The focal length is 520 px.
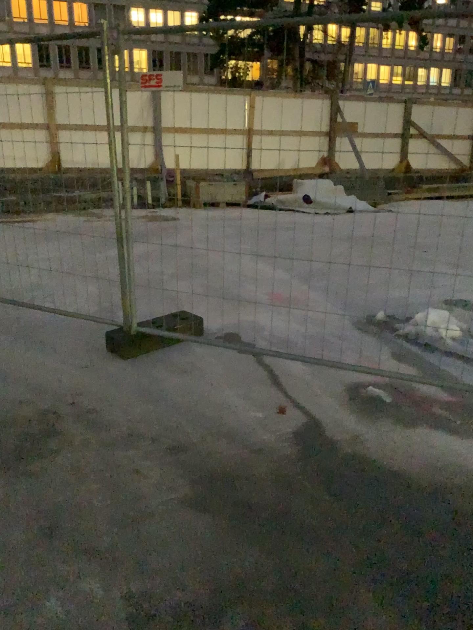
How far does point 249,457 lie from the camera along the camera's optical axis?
2408mm

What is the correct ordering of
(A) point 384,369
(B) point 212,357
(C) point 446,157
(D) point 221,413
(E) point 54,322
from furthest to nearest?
1. (E) point 54,322
2. (B) point 212,357
3. (A) point 384,369
4. (D) point 221,413
5. (C) point 446,157

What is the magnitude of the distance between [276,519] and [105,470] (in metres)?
0.79

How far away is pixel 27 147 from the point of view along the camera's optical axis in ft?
11.5

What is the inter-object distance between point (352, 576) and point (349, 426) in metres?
0.97

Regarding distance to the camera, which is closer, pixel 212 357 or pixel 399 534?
pixel 399 534

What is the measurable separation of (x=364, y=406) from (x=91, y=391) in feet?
5.06

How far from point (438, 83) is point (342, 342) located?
169 centimetres

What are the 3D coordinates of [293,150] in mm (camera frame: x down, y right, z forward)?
(-838, 306, 2762)

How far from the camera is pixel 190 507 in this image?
209 cm

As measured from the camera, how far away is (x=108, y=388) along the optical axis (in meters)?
3.01

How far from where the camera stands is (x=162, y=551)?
6.12ft

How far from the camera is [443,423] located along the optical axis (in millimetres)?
2707

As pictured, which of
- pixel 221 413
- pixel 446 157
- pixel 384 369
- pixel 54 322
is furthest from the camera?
pixel 54 322

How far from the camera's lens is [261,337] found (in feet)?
11.0

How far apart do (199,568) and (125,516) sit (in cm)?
39

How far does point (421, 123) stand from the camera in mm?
2504

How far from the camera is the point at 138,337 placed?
3576mm

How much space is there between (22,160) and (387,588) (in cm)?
330

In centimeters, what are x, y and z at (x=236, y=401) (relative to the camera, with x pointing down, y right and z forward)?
(52, 1, 290)

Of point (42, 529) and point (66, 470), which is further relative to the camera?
point (66, 470)

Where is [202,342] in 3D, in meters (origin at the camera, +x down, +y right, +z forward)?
(0.24, -0.23, 3.62)

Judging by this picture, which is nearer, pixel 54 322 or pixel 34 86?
pixel 34 86
